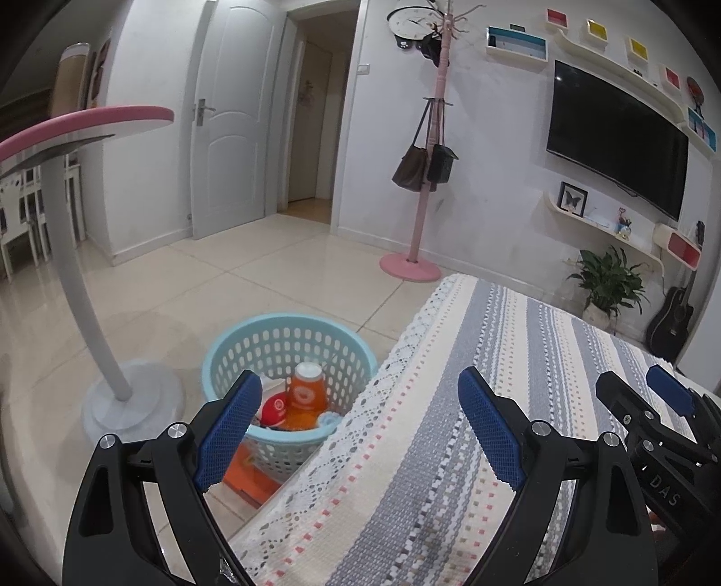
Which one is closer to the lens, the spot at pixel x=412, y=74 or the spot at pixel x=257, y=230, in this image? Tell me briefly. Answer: Looks like the spot at pixel x=412, y=74.
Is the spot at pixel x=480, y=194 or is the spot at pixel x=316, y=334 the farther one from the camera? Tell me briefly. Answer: The spot at pixel x=480, y=194 is farther.
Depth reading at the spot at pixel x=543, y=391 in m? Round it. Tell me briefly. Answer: 0.3 m from the camera.
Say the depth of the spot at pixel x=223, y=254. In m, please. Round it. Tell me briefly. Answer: Looks like 1.6 m.
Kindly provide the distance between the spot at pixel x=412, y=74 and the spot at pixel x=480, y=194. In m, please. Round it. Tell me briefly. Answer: It's about 0.9 m.
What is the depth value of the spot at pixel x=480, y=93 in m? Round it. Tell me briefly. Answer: Estimated at 1.2 m.
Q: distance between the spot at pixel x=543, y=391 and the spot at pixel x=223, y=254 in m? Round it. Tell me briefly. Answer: About 1.7 m apart.
